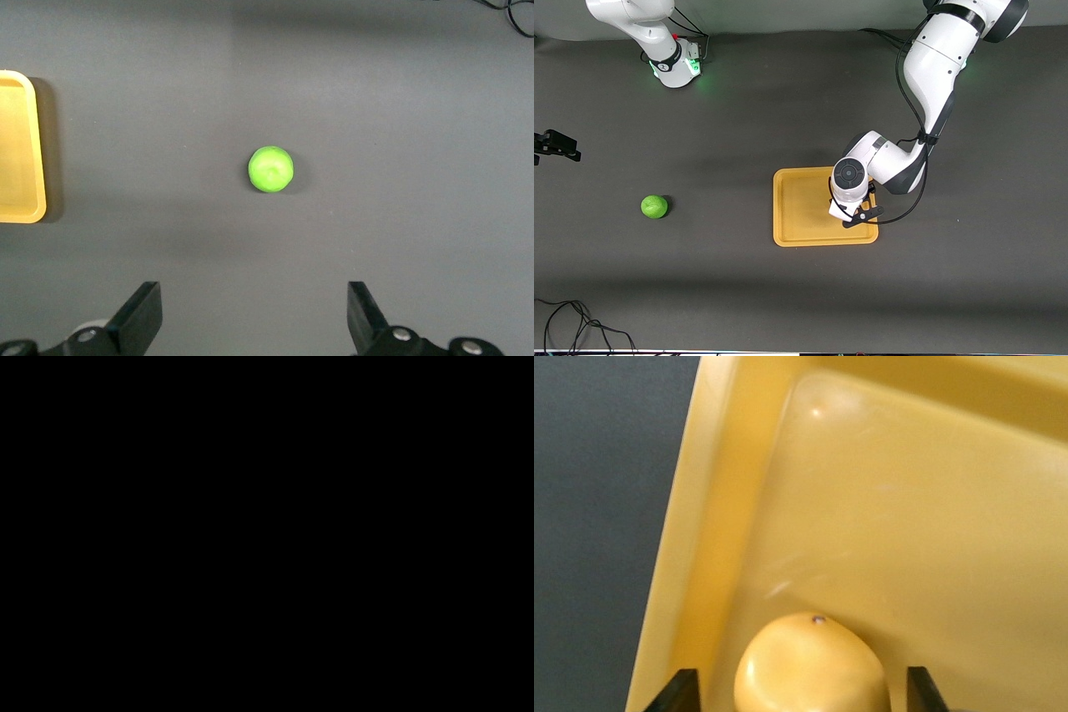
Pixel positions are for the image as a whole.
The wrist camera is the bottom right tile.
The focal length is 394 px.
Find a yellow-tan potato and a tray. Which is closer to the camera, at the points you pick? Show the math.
Yellow-tan potato: at (810, 690), depth ≈ 13.5 cm
Tray: at (958, 503), depth ≈ 15.7 cm
Comparison: 13.5 < 15.7
Closer: yellow-tan potato
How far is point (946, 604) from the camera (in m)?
0.165
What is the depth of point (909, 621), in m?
0.168
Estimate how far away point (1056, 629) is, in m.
0.159
